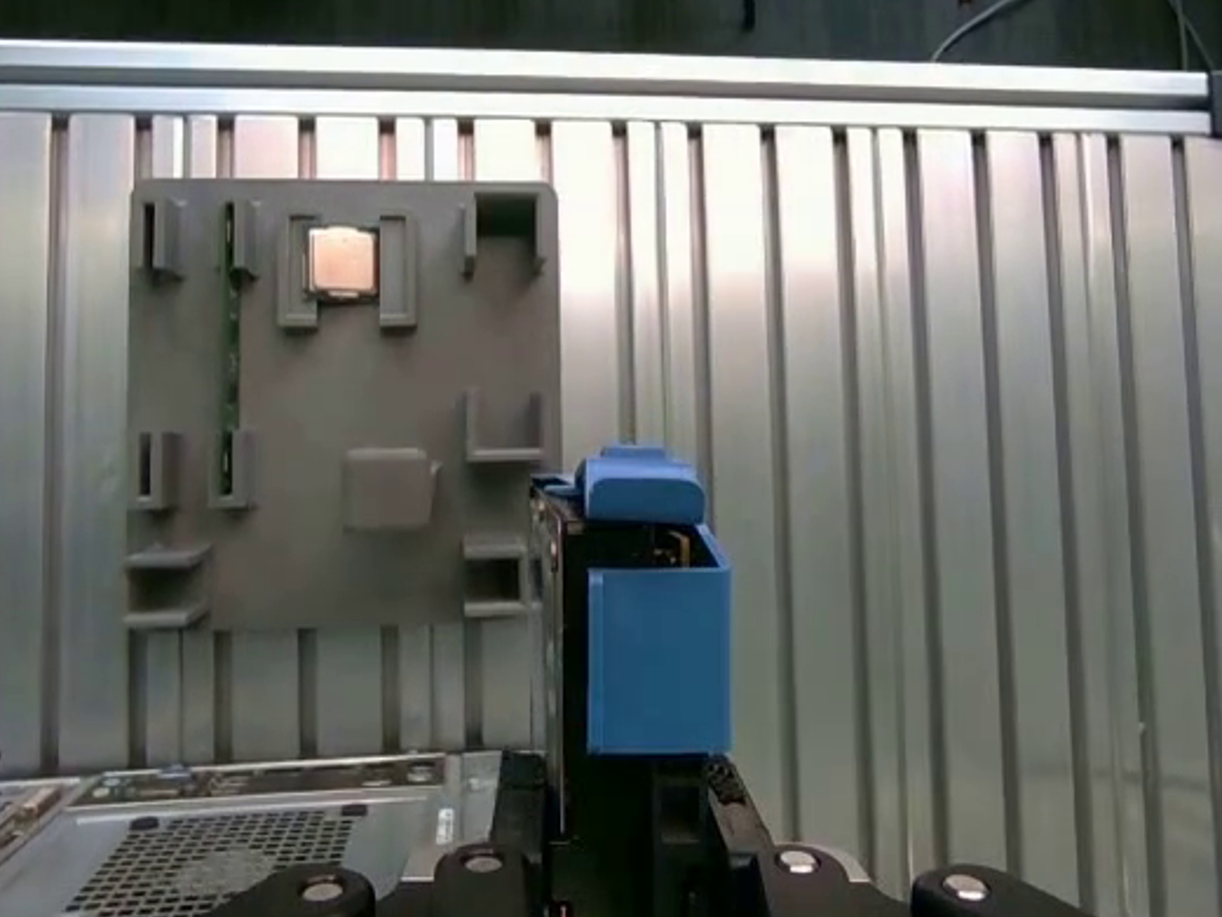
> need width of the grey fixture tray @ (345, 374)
~8.0 inches
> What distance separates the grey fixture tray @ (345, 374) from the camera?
~17.6 inches
